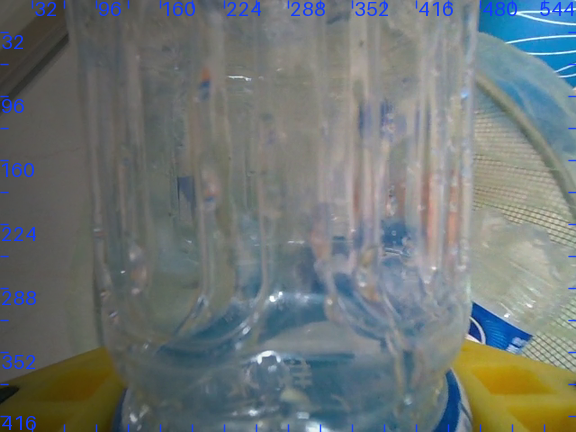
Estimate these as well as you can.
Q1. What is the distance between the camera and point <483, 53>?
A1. 215mm.

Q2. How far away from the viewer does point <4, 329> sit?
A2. It's about 328mm away.

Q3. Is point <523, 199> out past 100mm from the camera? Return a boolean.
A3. true

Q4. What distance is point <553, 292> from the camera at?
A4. Approximately 211mm.

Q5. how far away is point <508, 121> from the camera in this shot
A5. Close to 230mm.

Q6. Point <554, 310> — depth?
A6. Roughly 207mm from the viewpoint.

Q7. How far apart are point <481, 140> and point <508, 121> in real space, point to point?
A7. 19mm

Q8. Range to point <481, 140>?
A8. It's about 243mm away.

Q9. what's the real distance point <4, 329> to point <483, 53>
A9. Estimated: 452mm.

